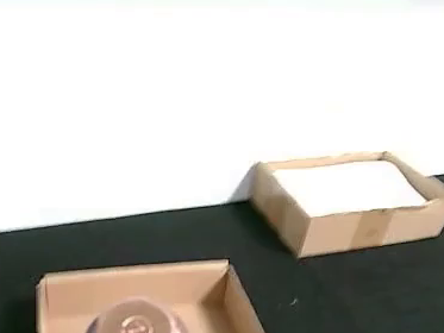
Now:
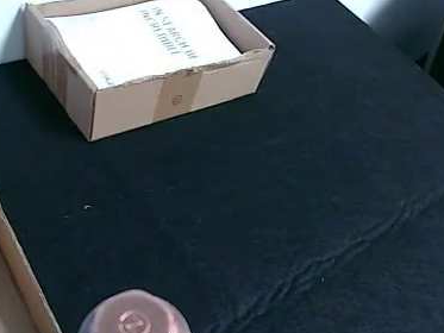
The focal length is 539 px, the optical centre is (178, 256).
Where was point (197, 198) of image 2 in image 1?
[386, 308]
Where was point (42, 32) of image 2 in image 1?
[267, 180]
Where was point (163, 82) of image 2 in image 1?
[361, 217]
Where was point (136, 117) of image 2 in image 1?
[335, 242]
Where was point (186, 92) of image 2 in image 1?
[379, 228]
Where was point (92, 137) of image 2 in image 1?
[300, 255]
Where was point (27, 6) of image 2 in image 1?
[259, 163]
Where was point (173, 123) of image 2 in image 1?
[364, 252]
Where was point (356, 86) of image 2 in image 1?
out of view
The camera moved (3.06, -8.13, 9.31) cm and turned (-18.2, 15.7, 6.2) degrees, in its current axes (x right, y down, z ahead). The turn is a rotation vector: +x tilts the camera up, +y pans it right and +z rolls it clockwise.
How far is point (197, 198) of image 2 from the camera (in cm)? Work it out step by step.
Match in image 1: (386, 308)
Lens distortion: small
Corrected for the turn = (386, 308) rotated by (18.2, -15.7, -6.2) degrees = (226, 122)
Parallax in y = 122 − 198 = -76 px
Pixels from centre = 122 − 256 = -134 px
Depth = (focal length × move down − pixels from centre × move ahead) ÷ parallax = (539 × (-8.13) − (-134) × 9.31) ÷ (-76) = (-4382.07 − (-1247.54)) ÷ (-76) = -3134.53 ÷ (-76) = 41.2 cm
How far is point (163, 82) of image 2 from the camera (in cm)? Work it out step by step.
Match in image 1: (361, 217)
Lens distortion: small
Corrected for the turn = (361, 217) rotated by (18.2, -15.7, -6.2) degrees = (199, 28)
Parallax in y = 28 − 82 = -54 px
Pixels from centre = 28 − 256 = -228 px
Depth = (focal length × move down − pixels from centre × move ahead) ÷ parallax = (539 × (-8.13) − (-228) × 9.31) ÷ (-54) = (-4382.07 − (-2122.68)) ÷ (-54) = -2259.39 ÷ (-54) = 41.8 cm
